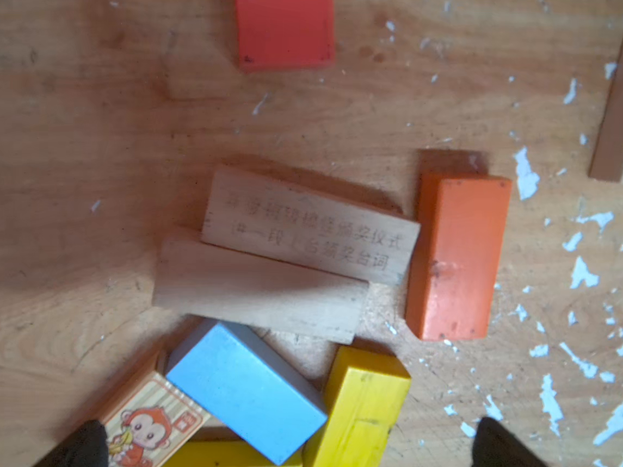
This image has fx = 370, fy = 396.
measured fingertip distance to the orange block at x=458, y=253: 0.086 metres
